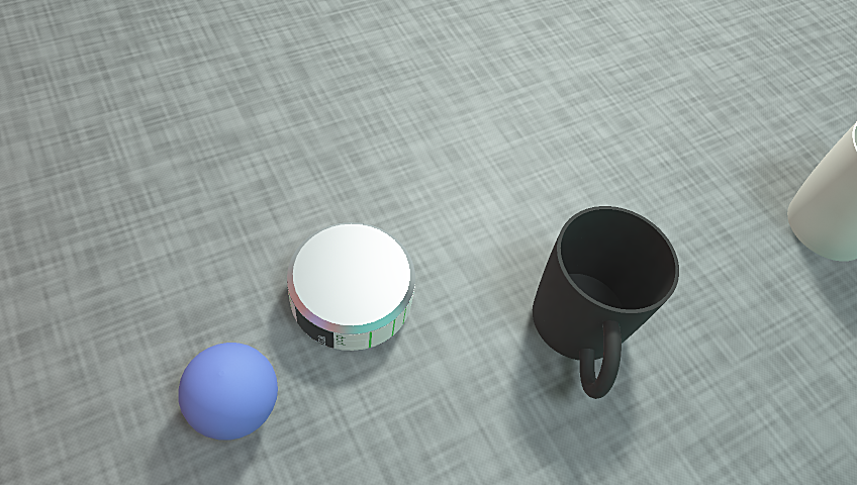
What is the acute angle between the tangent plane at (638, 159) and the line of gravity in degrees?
90
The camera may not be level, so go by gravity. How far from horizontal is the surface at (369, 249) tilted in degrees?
0
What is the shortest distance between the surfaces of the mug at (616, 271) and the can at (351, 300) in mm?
84
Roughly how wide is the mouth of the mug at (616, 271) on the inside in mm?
72
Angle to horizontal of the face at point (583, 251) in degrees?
86
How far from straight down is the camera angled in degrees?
33
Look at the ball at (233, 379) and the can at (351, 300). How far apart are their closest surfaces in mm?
35
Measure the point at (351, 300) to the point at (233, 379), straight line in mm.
91
